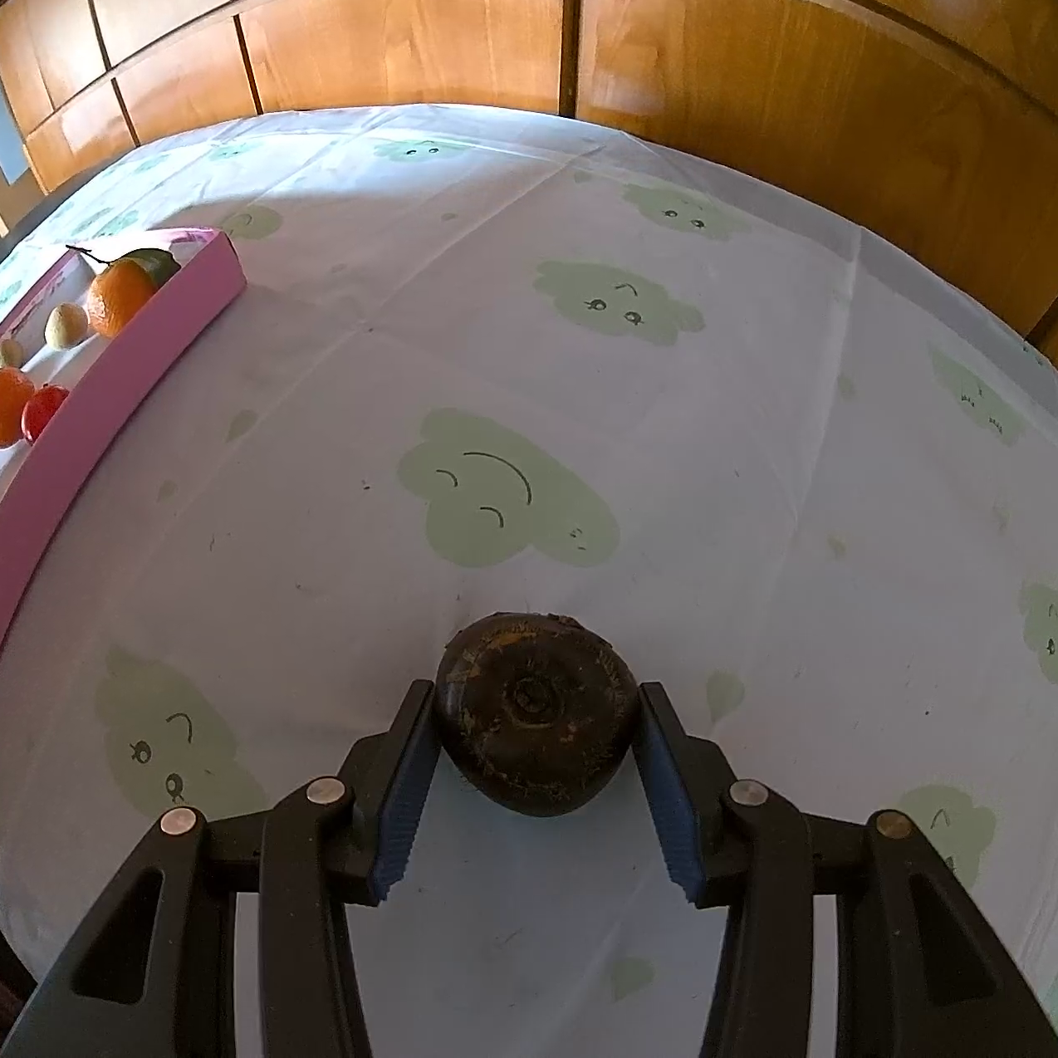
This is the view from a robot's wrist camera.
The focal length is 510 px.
object width the dark round fruit:
4.5 cm
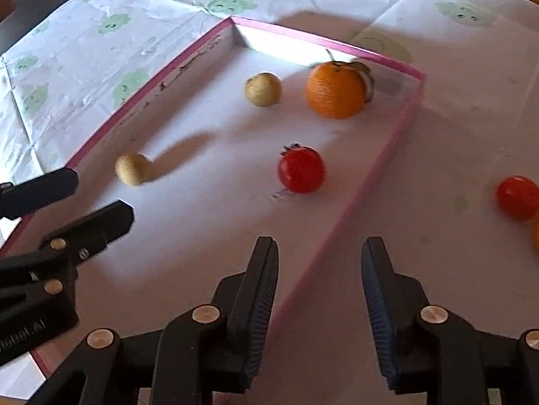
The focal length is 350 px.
object width the red tomato:
3.0 cm
